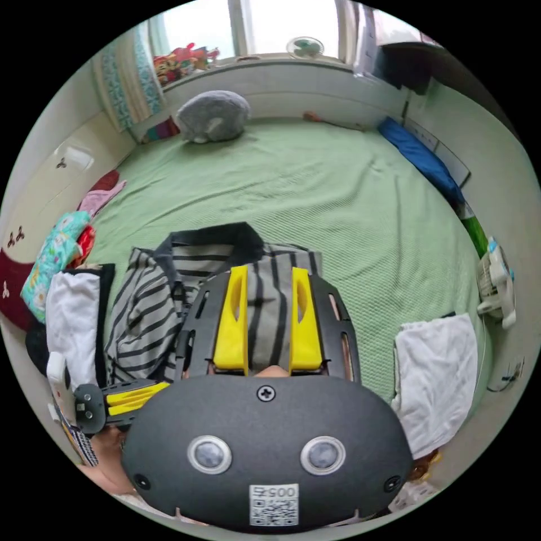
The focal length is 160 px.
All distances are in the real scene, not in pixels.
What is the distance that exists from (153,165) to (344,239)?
3.169 ft

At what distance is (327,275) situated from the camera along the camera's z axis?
10.37 inches

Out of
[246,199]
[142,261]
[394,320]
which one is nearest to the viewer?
[394,320]

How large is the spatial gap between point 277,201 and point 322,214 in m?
0.117

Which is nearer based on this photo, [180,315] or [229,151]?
[180,315]

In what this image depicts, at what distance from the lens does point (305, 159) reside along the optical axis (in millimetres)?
451

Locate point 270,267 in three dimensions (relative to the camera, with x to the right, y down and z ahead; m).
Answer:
(-0.003, -0.013, 0.281)

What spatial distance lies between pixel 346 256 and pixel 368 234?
90 mm

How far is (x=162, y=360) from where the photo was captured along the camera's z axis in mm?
230

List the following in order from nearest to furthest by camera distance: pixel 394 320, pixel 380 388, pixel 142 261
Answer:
pixel 380 388 < pixel 394 320 < pixel 142 261

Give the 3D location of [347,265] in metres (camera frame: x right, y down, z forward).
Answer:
(0.140, -0.017, 0.272)

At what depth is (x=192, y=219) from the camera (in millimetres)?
359

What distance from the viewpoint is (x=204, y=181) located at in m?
0.439

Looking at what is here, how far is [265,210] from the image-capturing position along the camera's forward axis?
33.8cm

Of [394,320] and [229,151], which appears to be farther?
[229,151]

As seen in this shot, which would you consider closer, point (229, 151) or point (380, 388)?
point (380, 388)

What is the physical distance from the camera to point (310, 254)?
10.64 inches

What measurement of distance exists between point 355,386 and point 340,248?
0.282m

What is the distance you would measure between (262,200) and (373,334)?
38.5 centimetres

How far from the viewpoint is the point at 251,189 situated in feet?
1.319

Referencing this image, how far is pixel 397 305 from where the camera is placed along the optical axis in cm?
24.0

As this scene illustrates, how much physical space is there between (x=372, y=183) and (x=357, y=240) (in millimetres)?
266

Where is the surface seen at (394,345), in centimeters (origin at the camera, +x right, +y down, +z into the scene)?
(21.6, 12.4, 21.0)
